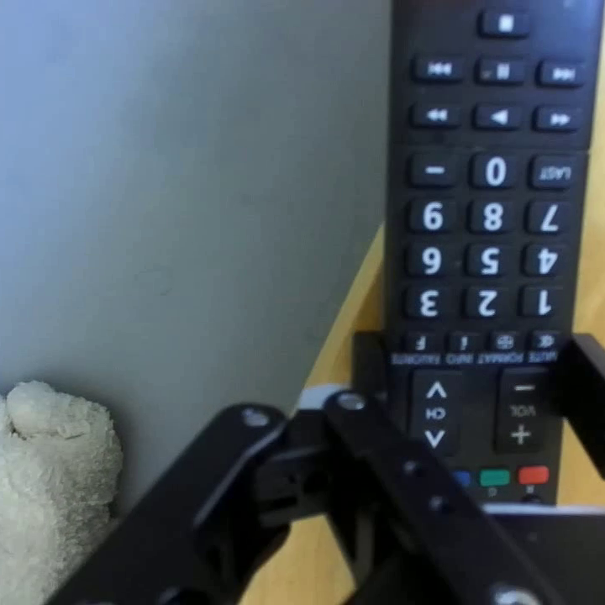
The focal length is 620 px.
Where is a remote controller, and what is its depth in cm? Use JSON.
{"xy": [494, 60], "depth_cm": 13.9}
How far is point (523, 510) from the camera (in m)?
0.097
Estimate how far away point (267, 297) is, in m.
0.413
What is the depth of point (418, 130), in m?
0.142
